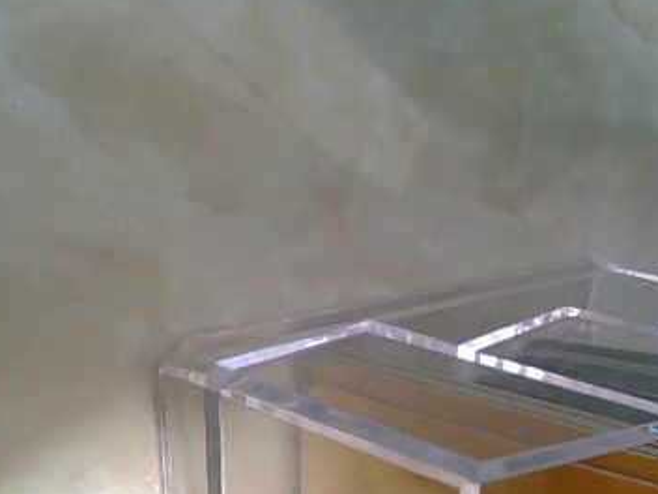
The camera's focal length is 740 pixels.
real distance the surface at column 580, row 210 to the surface at column 443, row 343: 4.4 centimetres
depth of the surface at column 462, row 206: 12.9 centimetres
lens-to-surface at column 77, row 369 distance: 10.0 centimetres
depth reading for the surface at column 257, row 360: 11.3 centimetres
depth to the surface at column 290, row 453: 11.6 centimetres
distance from camera to the surface at column 443, row 343: 12.6 centimetres
the surface at column 580, row 210 range from camera: 14.6 centimetres
the surface at column 503, row 225 depth: 13.5 centimetres
